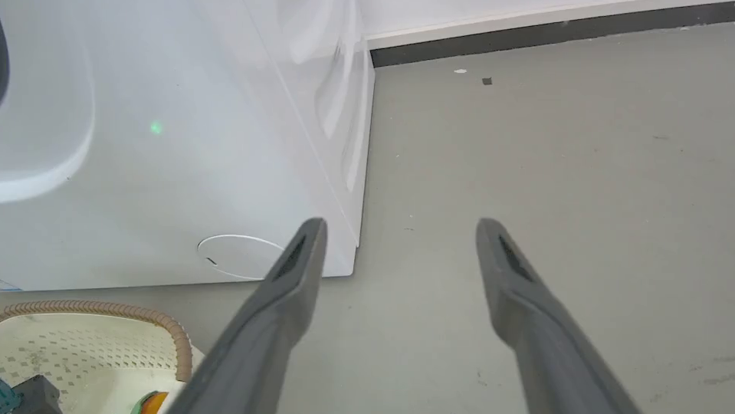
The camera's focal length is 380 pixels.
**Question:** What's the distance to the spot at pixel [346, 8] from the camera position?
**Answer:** Around 59.1 cm.

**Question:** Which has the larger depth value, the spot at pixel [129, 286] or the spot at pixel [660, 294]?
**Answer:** The spot at pixel [129, 286] is the farther one.

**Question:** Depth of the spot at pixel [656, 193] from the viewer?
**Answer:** That's 48.4 cm.

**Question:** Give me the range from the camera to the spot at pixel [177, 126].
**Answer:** Roughly 29.1 cm from the viewpoint.

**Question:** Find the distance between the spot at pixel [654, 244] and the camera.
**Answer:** The depth is 44.5 cm.

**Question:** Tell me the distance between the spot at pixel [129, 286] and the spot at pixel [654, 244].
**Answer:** About 70.8 cm, straight-line.

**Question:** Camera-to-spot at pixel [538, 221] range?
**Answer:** That's 50.3 cm.

